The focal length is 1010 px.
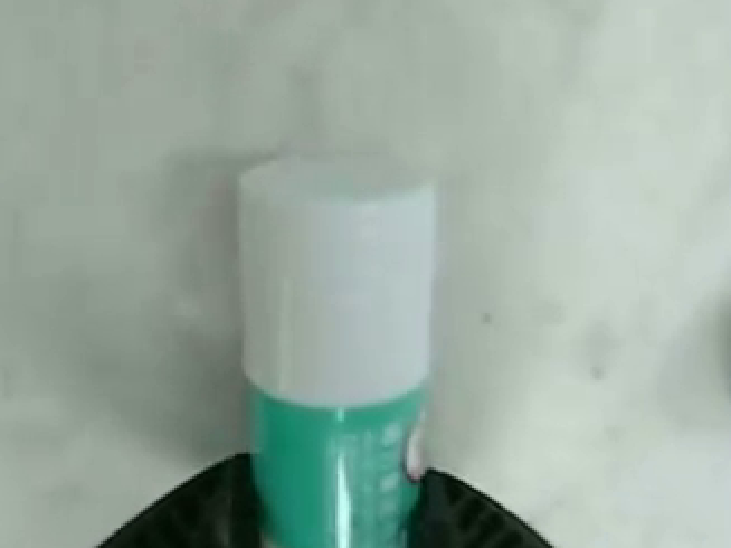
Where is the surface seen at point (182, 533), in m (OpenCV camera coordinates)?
(-0.020, 0.029, 0.110)

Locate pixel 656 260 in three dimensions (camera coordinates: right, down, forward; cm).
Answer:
(3.7, -0.2, 13.0)

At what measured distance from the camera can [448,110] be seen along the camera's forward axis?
0.122 m

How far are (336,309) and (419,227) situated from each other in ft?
0.042

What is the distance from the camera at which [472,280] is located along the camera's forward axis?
13.3cm

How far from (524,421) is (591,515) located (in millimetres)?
20

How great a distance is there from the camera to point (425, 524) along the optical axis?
0.395ft

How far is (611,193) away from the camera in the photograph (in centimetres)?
12.6

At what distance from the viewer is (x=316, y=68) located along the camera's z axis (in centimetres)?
11.9

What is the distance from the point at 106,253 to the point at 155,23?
29 millimetres

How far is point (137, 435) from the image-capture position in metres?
0.138

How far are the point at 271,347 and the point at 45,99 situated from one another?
0.128 feet

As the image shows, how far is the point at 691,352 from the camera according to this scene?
13.7 centimetres

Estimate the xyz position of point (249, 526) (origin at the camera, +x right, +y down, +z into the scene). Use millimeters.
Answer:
(-14, 31, 122)

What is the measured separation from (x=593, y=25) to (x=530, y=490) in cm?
6.6

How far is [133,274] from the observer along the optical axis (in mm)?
128

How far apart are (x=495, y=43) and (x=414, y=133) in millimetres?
14

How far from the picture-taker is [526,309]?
0.134 m
